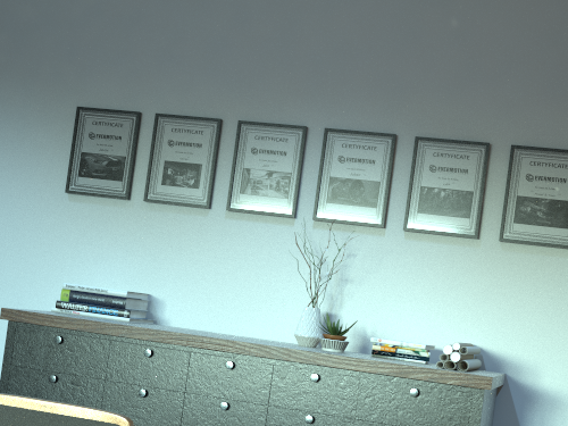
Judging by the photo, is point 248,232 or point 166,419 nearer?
point 166,419

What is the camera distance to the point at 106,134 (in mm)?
5659

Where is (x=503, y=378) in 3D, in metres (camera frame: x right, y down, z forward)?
(1.07, 0.81, 4.82)

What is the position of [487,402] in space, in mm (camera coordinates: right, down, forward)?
(916, 851, 4432)

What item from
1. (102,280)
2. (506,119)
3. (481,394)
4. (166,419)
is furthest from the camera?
(102,280)

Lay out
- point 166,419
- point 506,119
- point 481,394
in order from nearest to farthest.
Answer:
1. point 481,394
2. point 166,419
3. point 506,119

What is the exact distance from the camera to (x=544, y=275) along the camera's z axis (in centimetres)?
490

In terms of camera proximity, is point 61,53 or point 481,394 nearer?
point 481,394

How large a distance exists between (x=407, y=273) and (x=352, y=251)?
1.01 ft

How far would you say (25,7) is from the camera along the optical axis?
5933 millimetres

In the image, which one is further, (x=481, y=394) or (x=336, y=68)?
(x=336, y=68)

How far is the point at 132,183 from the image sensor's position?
5601mm

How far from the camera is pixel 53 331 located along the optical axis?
4807mm

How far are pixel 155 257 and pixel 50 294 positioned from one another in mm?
652

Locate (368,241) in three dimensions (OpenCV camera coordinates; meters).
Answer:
(0.44, 0.15, 5.18)

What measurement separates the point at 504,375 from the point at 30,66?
124 inches

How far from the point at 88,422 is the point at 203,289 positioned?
3180 mm

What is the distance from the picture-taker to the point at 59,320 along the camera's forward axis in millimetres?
4773

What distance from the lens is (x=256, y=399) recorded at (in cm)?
448

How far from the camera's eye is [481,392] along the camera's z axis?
13.8 ft

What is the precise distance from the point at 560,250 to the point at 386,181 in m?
0.94

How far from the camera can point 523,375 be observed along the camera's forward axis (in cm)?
487

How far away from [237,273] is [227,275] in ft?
0.19
